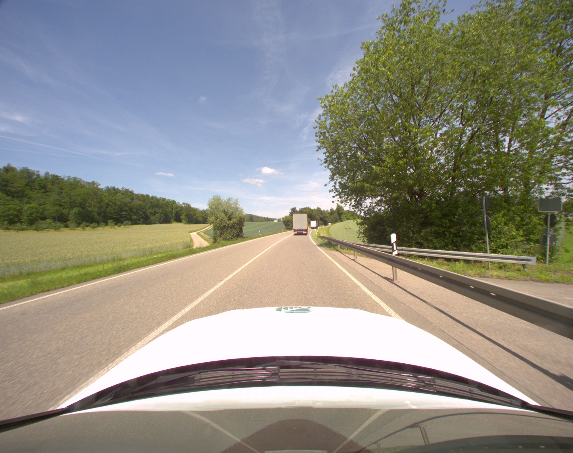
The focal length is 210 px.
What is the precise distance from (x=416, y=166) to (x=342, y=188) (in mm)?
4882

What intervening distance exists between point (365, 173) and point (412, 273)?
8536 millimetres

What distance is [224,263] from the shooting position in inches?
373

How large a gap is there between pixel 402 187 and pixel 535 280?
20.4 ft

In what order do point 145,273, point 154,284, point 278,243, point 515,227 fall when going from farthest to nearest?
1. point 278,243
2. point 515,227
3. point 145,273
4. point 154,284

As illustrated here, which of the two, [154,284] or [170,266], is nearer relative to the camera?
[154,284]

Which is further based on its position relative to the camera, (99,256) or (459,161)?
(99,256)

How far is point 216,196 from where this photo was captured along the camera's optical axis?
4084cm

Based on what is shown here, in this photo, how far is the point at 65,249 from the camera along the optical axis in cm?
3078

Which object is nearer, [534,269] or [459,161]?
[534,269]

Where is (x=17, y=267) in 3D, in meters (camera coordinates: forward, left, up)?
(15.56, 19.82, -3.06)

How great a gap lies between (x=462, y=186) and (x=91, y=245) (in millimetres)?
49691

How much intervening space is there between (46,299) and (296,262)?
7.21 m

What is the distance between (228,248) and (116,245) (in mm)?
29838

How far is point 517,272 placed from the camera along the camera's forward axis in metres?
7.97

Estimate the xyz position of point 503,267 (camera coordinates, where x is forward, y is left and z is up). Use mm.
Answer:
(9020, -8975, -1762)

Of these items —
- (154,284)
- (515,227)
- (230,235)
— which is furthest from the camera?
(230,235)

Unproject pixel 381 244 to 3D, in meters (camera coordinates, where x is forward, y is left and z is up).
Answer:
(14.08, -5.94, -1.25)

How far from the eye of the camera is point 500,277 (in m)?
7.75

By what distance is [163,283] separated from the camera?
6.07 metres

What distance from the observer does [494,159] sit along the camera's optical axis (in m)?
8.38

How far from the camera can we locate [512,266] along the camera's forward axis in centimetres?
884

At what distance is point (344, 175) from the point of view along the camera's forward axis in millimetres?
14484
